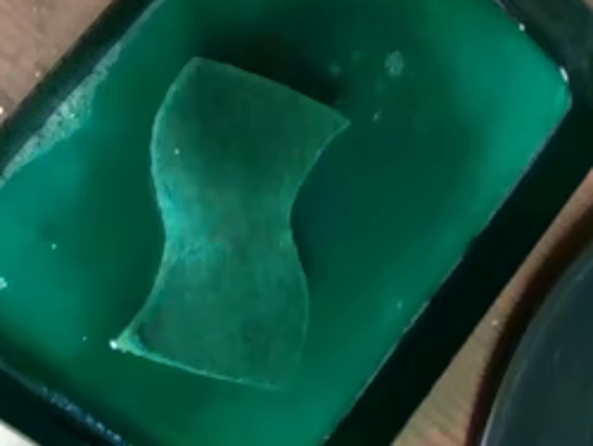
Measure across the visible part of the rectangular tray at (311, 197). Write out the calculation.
True size ≈ 19.5 cm
Edges: (87, 34), (478, 319)
Apparent size = √((478 - 87)² + (319 - 34)²) = 484 px
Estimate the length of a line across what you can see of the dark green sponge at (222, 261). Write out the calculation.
True size ≈ 11.6 cm
Edges: (202, 372), (258, 76)
Apparent size = √((258 - 202)² + (372 - 76)²) = 301 px
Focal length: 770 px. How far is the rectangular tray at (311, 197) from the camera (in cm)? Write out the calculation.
Distance = focal length × true size / apparent size = 770 × 19.5 / 484 = 31.0 cm
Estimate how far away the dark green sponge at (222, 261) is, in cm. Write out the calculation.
Distance = focal length × true size / apparent size = 770 × 11.6 / 301 = 29.7 cm
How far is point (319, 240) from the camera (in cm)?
33.1
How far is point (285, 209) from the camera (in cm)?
30.9
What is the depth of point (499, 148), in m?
0.356
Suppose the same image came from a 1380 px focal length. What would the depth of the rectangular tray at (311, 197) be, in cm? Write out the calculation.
Distance = focal length × true size / apparent size = 1380 × 19.5 / 484 = 55.6 cm
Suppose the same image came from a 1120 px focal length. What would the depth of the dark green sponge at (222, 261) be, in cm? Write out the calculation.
Distance = focal length × true size / apparent size = 1120 × 11.6 / 301 = 43.2 cm
